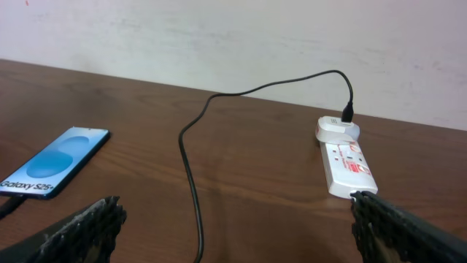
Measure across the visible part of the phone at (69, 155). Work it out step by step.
True size ≈ 15.4 cm
Edges: (20, 194), (103, 129)
Size in the image = sqrt((103 - 20)^2 + (194 - 129)^2) = 105 px
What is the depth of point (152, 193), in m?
0.32
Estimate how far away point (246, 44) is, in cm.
56.5
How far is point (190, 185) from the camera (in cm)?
33.5
